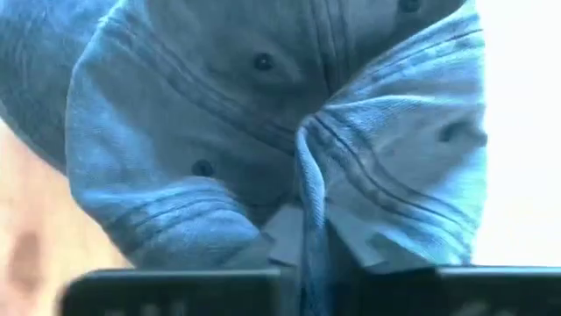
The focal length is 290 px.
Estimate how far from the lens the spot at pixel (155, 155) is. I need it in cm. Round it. 12 cm
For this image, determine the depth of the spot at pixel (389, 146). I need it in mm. 106 mm
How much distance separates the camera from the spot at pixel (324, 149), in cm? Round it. 10 cm
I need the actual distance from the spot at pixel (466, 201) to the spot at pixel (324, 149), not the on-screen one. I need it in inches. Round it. 2 in
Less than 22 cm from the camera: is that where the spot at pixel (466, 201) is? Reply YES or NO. YES
